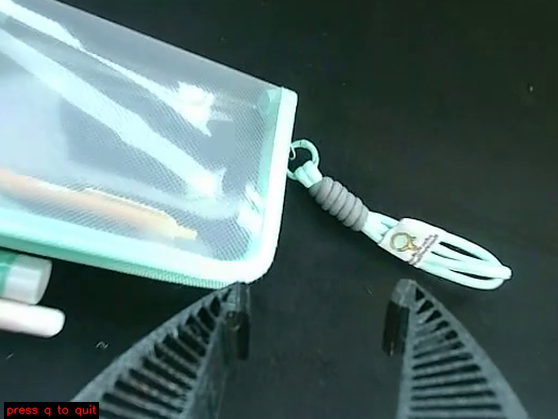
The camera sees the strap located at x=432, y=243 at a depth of eleven inches.
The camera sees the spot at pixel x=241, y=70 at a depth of twelve inches.
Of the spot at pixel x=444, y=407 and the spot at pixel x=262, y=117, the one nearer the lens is the spot at pixel x=444, y=407.
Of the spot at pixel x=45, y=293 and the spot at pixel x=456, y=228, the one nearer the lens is the spot at pixel x=45, y=293.
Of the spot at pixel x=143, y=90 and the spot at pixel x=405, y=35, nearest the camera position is the spot at pixel x=143, y=90.
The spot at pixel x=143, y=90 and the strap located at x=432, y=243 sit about seven inches from each other.
